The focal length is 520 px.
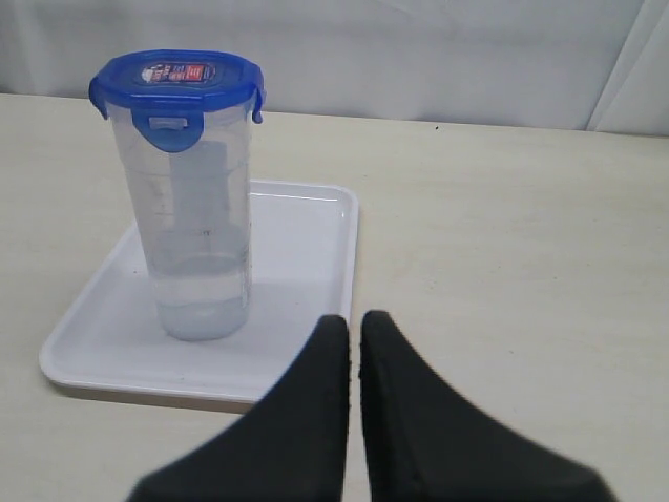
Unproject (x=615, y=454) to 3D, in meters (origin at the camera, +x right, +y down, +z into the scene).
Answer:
(0.171, 0.123, 0.323)

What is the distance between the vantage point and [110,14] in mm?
638

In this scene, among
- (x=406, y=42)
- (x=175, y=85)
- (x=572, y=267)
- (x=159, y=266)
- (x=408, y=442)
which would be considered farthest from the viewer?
(x=406, y=42)

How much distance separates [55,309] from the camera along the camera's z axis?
1.305 ft

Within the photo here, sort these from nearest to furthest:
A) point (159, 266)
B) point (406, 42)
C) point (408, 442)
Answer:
point (408, 442), point (159, 266), point (406, 42)

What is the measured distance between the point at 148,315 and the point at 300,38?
1.335 feet

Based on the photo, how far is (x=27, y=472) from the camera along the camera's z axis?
0.30m

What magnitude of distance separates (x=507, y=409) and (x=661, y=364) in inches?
5.16

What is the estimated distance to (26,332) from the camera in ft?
1.24

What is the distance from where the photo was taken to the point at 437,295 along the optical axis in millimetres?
428

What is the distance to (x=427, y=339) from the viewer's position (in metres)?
0.39

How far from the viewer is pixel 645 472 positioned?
0.32 metres

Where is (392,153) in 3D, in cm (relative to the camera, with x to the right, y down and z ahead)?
(7.2, -12.1, 63.8)

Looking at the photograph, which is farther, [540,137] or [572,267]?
[540,137]

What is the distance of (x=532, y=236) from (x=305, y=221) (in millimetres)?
222

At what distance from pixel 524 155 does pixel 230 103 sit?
0.48 meters

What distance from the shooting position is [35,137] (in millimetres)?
626

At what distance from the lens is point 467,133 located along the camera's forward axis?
696mm

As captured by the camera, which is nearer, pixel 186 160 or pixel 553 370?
pixel 186 160

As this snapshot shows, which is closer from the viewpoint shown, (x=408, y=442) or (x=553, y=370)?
(x=408, y=442)

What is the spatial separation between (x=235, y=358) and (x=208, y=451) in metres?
0.31

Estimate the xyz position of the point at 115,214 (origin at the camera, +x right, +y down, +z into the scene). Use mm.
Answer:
(-213, -35, 504)

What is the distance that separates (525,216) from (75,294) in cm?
42.5
